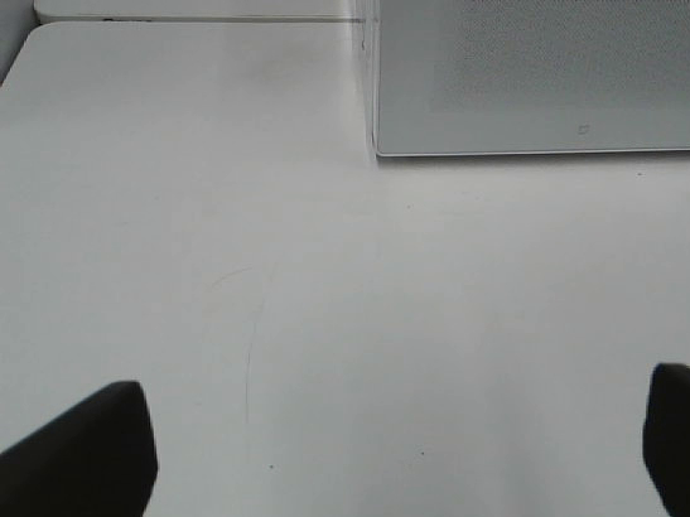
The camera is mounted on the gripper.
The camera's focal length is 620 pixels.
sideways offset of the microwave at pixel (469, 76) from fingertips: Right 2.3 in.
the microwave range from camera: 19.1 in.
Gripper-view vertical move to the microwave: Up.
